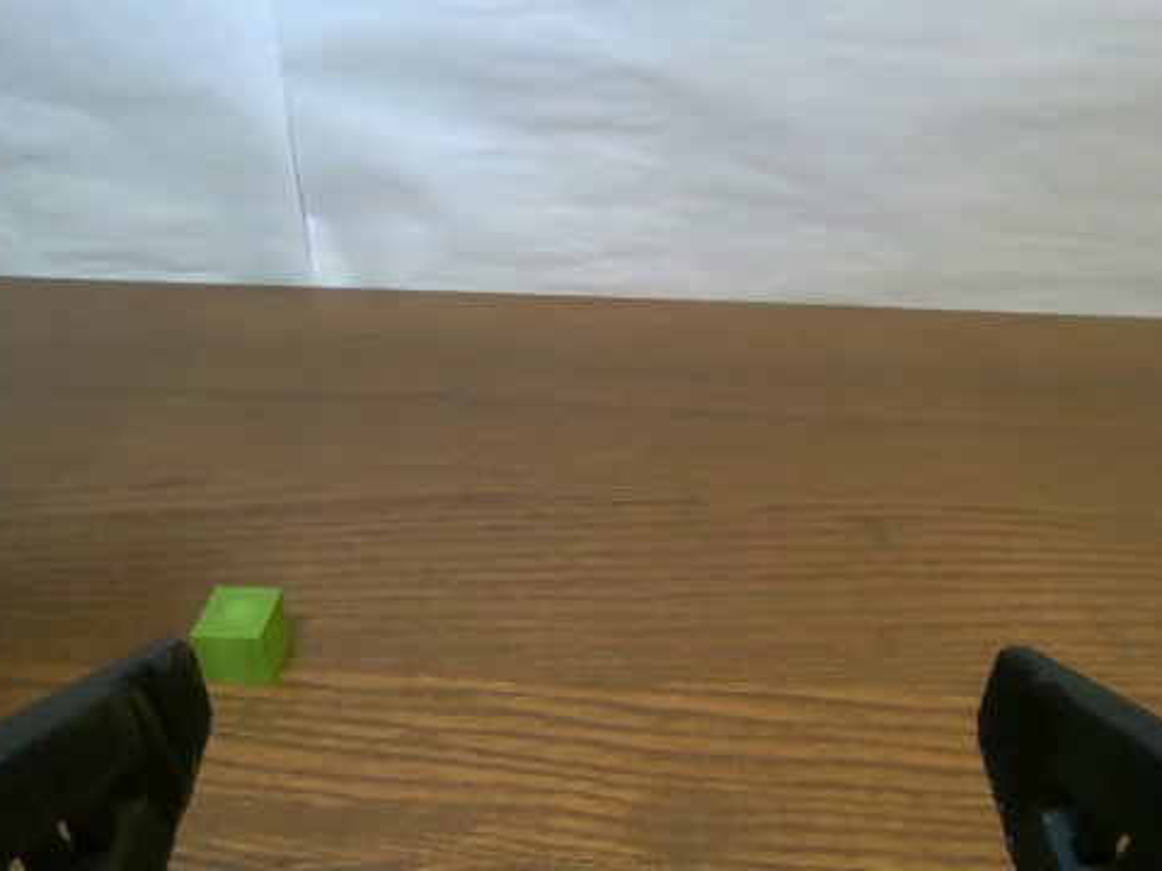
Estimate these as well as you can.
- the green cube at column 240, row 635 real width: 3.6 cm
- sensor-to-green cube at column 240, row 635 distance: 29.5 cm
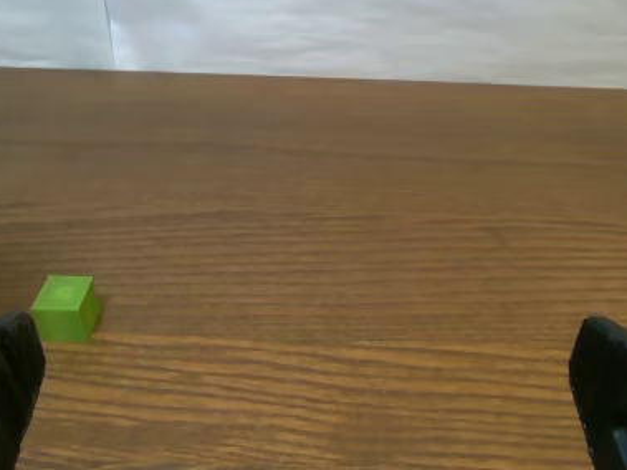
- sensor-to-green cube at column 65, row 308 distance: 29.5 cm
